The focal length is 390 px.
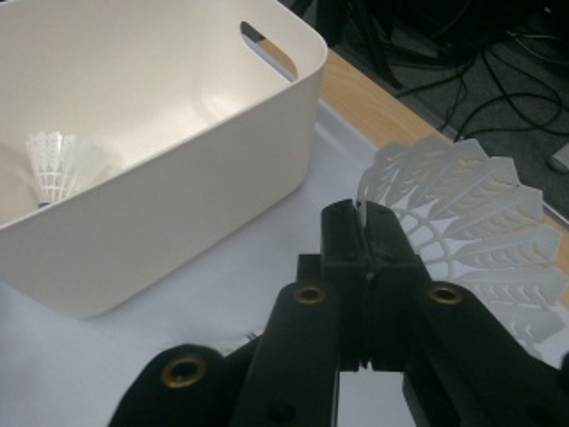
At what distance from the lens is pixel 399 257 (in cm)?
8.2

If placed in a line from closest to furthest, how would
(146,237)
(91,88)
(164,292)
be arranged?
1. (146,237)
2. (164,292)
3. (91,88)

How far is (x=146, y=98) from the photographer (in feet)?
1.30

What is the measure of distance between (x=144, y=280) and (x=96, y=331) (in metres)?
0.06

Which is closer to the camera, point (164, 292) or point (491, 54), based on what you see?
point (164, 292)

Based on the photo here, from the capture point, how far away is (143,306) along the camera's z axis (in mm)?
318

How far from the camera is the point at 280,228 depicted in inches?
14.17

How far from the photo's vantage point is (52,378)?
0.951 ft

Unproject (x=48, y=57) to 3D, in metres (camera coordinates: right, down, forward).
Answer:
(-0.186, -0.123, 0.320)

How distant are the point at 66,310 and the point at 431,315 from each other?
0.28m

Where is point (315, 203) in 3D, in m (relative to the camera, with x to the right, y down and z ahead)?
(0.031, -0.010, 0.375)

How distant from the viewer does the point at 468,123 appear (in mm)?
1349

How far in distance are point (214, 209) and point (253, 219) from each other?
0.247 feet

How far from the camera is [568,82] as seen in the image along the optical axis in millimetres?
1487

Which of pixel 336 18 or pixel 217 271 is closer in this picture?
pixel 217 271

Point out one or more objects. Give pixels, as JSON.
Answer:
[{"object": "white shuttlecock", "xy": [475, 233]}]

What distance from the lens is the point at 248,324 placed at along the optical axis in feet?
1.02

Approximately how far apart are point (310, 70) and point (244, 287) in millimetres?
184
